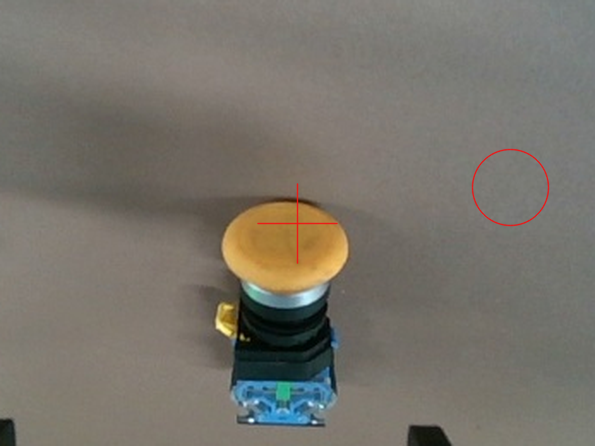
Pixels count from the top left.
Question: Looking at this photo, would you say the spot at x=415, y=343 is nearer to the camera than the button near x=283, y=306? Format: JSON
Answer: {"result": false}

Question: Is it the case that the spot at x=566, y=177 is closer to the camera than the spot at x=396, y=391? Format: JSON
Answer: {"result": true}

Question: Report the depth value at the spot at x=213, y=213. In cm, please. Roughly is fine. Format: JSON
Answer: {"result_cm": 22}

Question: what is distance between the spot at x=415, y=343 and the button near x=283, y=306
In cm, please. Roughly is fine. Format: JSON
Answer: {"result_cm": 7}

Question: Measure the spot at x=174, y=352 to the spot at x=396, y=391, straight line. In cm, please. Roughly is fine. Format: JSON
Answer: {"result_cm": 9}

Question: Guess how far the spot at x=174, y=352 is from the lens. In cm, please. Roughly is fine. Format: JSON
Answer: {"result_cm": 26}

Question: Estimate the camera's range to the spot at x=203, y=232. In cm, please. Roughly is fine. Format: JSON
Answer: {"result_cm": 23}

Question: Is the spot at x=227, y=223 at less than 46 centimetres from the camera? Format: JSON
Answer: {"result": true}

